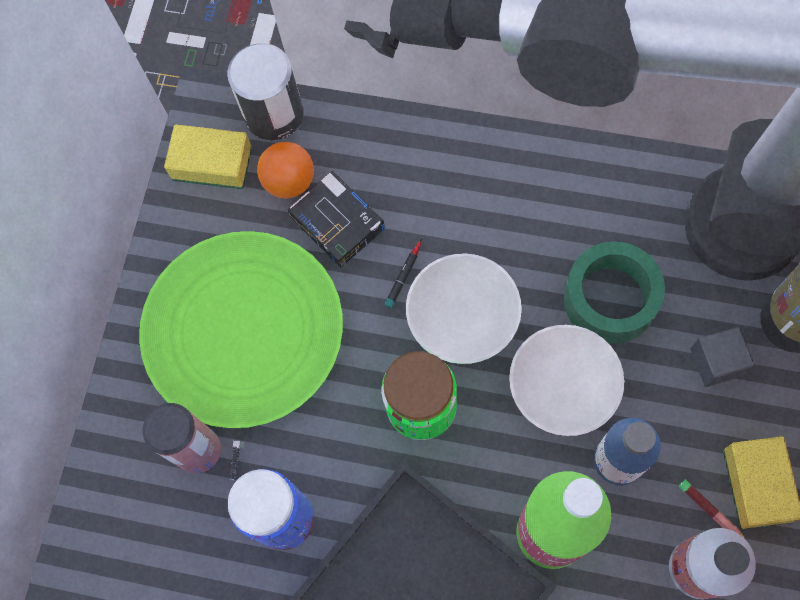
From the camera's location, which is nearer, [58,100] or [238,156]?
[58,100]

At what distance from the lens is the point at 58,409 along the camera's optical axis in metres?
1.31

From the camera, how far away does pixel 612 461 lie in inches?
41.60

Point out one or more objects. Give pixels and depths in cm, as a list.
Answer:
- can [181,438]: 104.9 cm
- bolt [235,457]: 116.7 cm

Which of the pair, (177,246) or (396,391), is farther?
(177,246)

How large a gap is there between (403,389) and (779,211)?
0.42 meters

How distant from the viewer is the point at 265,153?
122.7 centimetres

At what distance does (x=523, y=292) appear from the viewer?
121.8 centimetres

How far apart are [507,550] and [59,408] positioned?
592mm

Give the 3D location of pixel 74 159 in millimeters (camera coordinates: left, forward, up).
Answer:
(383, 1234, 165)

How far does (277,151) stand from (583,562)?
574 millimetres

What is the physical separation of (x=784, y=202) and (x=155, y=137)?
0.85 meters

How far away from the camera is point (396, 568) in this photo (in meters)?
1.13

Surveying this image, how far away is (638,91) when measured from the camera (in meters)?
1.75

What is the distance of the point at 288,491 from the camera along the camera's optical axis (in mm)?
1009

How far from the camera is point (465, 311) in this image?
1211mm

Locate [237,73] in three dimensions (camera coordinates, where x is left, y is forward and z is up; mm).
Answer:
(186, 1202, 260)
